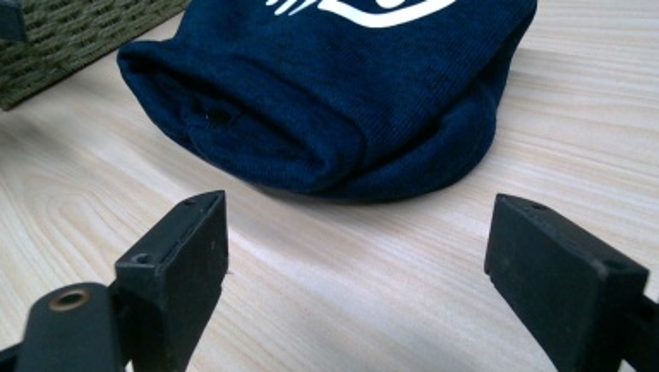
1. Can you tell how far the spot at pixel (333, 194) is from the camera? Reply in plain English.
Roughly 0.162m.
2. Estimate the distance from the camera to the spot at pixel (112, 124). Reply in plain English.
It's roughly 0.262m from the lens.
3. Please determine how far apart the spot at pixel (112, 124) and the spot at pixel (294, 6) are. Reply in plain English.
0.153m
